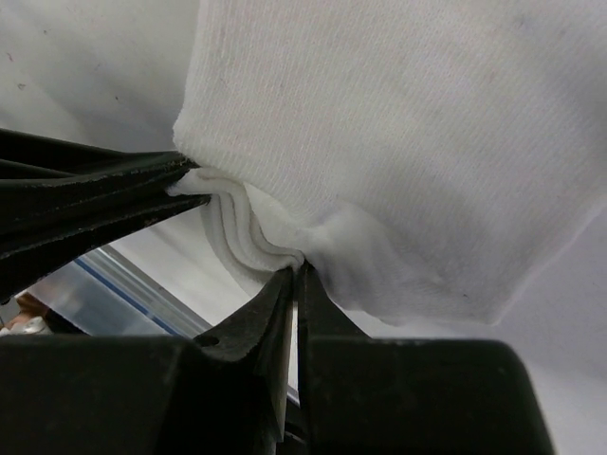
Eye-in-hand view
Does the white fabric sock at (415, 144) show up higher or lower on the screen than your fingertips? higher
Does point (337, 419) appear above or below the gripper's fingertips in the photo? below
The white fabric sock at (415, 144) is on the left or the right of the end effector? right
